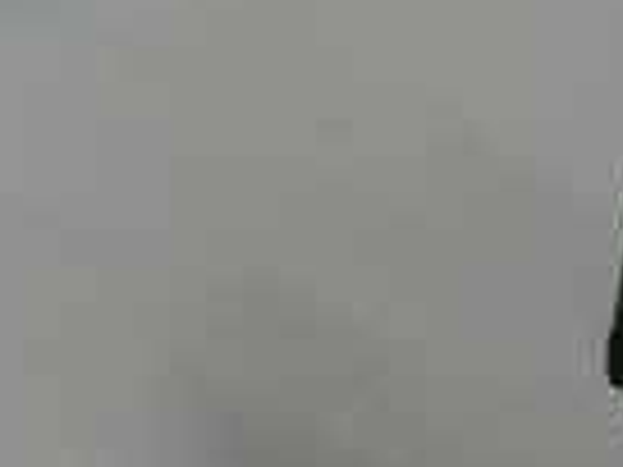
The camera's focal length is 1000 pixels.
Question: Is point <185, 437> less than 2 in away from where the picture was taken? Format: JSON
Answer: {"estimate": false}

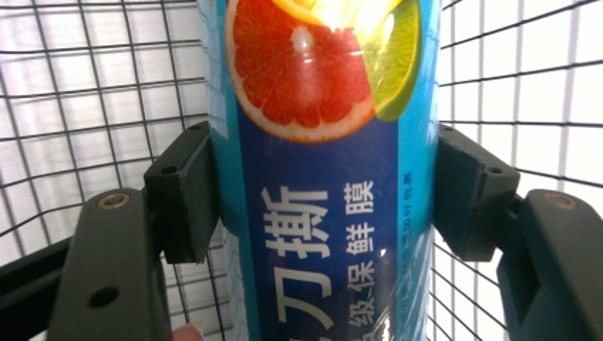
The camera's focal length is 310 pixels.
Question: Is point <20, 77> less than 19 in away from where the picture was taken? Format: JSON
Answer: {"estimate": true}

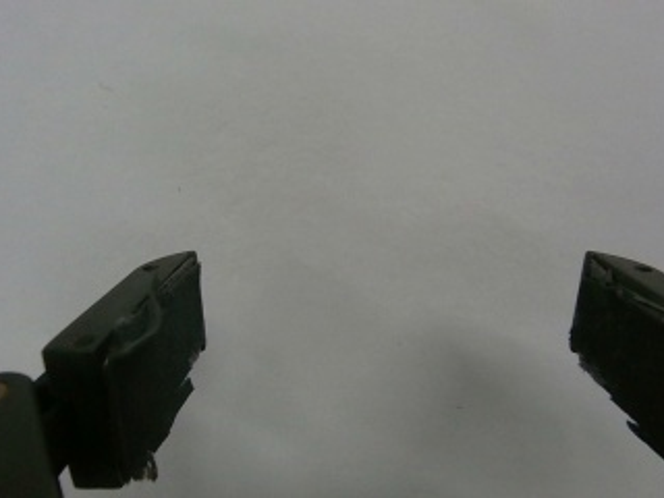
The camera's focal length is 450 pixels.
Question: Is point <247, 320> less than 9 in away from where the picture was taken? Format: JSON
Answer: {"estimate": true}

